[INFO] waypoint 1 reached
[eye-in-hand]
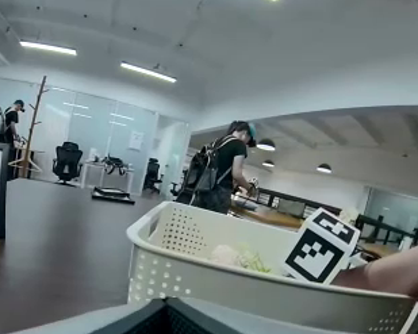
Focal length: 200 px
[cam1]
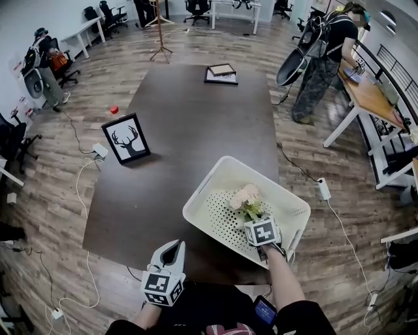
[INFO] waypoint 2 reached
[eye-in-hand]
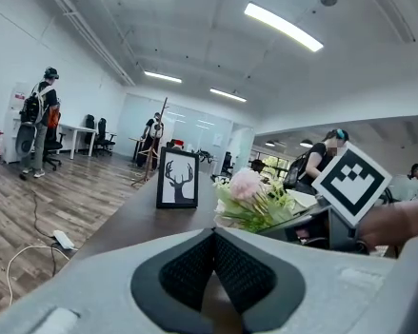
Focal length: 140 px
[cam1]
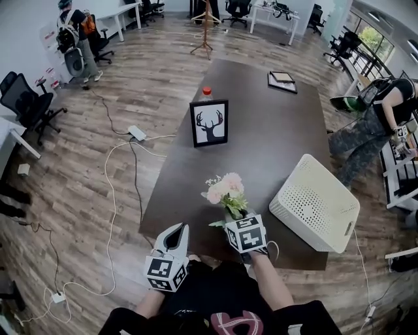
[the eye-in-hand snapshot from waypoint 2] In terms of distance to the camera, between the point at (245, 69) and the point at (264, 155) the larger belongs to the point at (264, 155).
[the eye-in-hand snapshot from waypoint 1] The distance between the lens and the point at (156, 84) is 5.1 metres.
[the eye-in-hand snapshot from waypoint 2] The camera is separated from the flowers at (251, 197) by 0.2 metres.
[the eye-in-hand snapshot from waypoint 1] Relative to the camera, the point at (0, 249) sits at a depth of 0.2 metres.
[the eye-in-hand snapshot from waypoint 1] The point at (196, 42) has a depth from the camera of 4.1 metres.
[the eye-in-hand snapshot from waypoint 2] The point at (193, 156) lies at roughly 0.6 metres from the camera.
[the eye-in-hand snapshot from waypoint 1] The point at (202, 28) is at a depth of 3.7 metres.
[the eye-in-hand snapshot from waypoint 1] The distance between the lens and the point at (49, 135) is 3.9 metres.
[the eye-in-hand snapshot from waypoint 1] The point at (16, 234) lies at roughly 0.3 metres from the camera.
